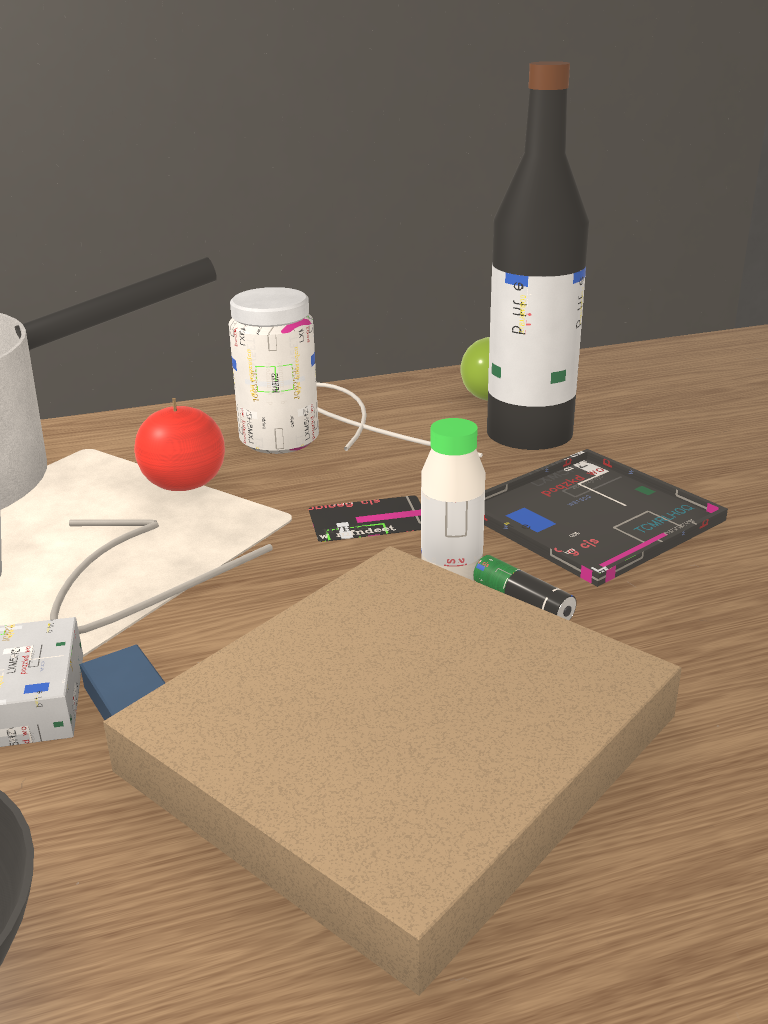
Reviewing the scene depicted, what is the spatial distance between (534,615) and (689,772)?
0.400 ft

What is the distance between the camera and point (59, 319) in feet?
2.741

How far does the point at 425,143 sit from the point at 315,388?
0.516 m

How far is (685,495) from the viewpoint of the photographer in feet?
2.559

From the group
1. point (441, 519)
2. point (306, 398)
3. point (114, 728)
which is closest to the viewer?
point (114, 728)

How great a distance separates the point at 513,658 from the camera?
559 mm

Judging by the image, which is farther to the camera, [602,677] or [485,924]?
[602,677]

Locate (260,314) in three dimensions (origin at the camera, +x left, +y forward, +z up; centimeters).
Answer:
(9.9, 81.6, 15.8)

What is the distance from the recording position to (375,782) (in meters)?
0.477

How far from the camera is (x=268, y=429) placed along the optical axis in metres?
0.861

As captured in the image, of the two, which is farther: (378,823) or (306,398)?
(306,398)

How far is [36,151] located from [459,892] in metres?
0.979

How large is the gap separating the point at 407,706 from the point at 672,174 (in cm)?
107.0

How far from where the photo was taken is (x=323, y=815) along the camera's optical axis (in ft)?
1.508

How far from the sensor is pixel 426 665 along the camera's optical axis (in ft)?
1.822

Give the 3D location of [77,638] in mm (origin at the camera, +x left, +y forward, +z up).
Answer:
(182, 608, -75)

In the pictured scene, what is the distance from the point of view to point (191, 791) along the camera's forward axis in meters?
0.484
